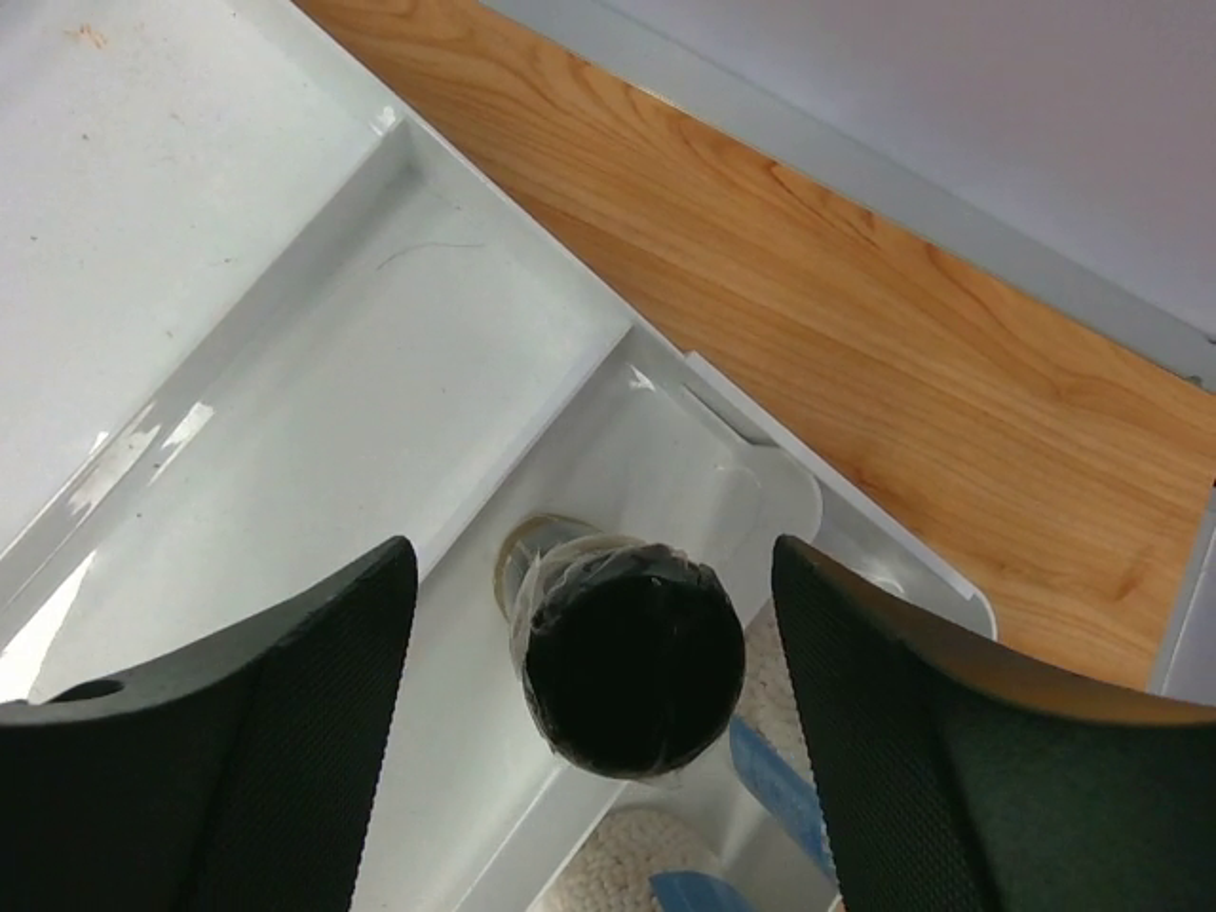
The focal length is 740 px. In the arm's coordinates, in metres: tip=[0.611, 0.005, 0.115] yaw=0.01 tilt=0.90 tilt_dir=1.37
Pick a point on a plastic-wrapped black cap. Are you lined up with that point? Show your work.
Plastic-wrapped black cap: pixel (635, 645)
Where the gripper would land if lowered vertically: (594, 553)
Gap right in the image ≈ 0.002 m
Gap up in the image ≈ -0.013 m
Image right, in the arm's axes = (cos(yaw), sin(yaw)) = (cos(0.01), sin(0.01)) = (1.000, 0.010)
Image up, in the arm's axes = (-sin(yaw), cos(yaw)) = (-0.010, 1.000)
Move = gap right × image right + gap up × image up = 0.002 × (1.000, 0.010) + (-0.013) × (-0.010, 1.000) = (0.002, -0.013) m
Goal = tip + move = (0.611, 0.005) + (0.002, -0.013) = (0.613, -0.008) m
Length of the move = √(0.002² + (-0.013)²) = 0.013 m
Lined up (within 0.02 m)? 0.013 < 0.02, so yes
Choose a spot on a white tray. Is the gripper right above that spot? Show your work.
White tray: pixel (399, 361)
Where the gripper would land if lowered vertically: (594, 553)
Gap right in the image ≈ -0.040 m
Gap up in the image ≈ 0.048 m
Image right, in the arm's axes = (cos(yaw), sin(yaw)) = (cos(0.01), sin(0.01)) = (1.000, 0.010)
Image up, in the arm's axes = (-sin(yaw), cos(yaw)) = (-0.010, 1.000)
Move = gap right × image right + gap up × image up = -0.040 × (1.000, 0.010) + 0.048 × (-0.010, 1.000) = (-0.040, 0.048) m
Goal = tip + move = (0.611, 0.005) + (-0.040, 0.048) = (0.571, 0.053) m
Length of the move = √((-0.040)² + 0.048²) = 0.062 m
Lined up (within 0.02 m)? 0.062 ≥ 0.02, so no
